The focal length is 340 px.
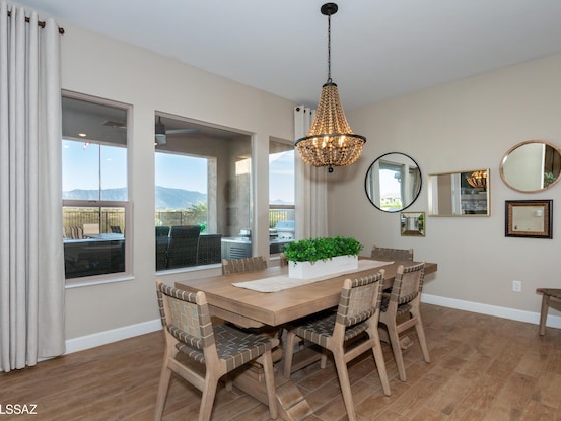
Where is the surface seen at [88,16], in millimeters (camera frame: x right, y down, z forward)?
(-1589, -1604, 2801)

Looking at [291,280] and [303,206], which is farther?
[303,206]

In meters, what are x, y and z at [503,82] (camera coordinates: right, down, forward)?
(2.49, -1.42, 3.88)

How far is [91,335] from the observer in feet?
9.82

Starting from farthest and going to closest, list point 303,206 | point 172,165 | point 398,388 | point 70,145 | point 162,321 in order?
point 303,206, point 172,165, point 70,145, point 398,388, point 162,321

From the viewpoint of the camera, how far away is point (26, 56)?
2612 mm

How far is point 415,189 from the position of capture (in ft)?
15.1

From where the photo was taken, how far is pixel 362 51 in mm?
3454

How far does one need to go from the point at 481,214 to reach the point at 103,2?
430 cm

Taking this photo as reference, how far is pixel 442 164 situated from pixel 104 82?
390cm

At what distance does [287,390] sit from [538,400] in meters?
1.59

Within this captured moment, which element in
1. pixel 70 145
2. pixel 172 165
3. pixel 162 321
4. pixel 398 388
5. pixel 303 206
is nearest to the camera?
pixel 162 321

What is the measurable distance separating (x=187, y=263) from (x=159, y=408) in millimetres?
2044

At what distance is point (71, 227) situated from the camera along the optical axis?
9.77ft

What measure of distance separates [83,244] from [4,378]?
1.13 meters

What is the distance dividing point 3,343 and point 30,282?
454 mm

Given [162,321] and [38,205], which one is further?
[38,205]

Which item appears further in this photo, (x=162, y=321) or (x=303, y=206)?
(x=303, y=206)

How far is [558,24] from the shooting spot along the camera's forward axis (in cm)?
300

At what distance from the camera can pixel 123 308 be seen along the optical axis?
3218 millimetres

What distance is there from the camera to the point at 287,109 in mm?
4849

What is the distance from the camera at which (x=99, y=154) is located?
3.17 meters

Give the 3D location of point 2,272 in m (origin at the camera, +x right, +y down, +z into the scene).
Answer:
(-2.03, 0.45, 2.44)
